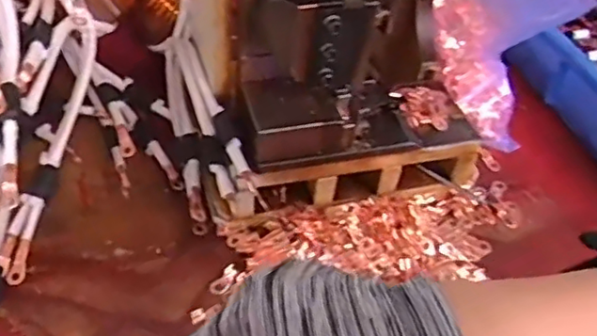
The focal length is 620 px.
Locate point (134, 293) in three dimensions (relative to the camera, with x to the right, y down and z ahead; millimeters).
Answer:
(-124, 94, 455)

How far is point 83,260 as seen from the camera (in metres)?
0.470

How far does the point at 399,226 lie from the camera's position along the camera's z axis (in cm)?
50.3

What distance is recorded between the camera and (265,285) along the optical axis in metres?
0.228

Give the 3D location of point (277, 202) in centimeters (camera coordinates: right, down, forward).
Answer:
(-1.9, 2.9, 51.1)

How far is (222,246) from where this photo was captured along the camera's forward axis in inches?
19.23

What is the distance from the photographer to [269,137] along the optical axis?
0.459 metres

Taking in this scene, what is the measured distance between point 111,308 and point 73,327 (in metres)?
0.029

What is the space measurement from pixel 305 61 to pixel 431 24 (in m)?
0.201

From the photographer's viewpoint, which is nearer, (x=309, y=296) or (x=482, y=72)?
(x=309, y=296)

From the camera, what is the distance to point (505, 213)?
0.538 m

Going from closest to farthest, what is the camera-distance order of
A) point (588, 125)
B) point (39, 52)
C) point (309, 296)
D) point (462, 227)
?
point (309, 296), point (39, 52), point (462, 227), point (588, 125)

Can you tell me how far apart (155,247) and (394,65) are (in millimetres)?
295

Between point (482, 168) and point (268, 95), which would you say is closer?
point (268, 95)

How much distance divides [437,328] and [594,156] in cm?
44.5

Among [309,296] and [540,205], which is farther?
[540,205]

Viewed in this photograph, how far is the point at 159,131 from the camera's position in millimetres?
569

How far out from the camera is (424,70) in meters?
0.565

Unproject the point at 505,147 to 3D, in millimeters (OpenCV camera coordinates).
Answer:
(194, -20, 606)

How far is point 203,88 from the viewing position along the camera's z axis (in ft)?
1.699

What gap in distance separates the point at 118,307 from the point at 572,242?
0.367 metres

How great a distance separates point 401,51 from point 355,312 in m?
0.408

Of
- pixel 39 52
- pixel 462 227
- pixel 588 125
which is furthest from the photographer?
pixel 588 125
